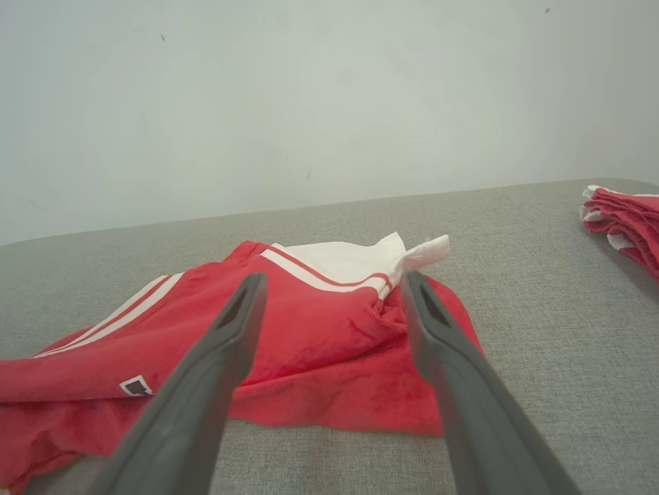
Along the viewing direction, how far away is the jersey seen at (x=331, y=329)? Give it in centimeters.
~17.2 centimeters.

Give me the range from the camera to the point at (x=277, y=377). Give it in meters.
~0.171 meters.

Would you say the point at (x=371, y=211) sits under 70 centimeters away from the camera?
Yep.

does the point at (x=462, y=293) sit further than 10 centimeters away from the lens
Yep.

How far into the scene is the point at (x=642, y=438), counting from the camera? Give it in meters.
~0.145 meters.

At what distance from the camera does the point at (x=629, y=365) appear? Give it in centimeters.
~17.6 centimeters.

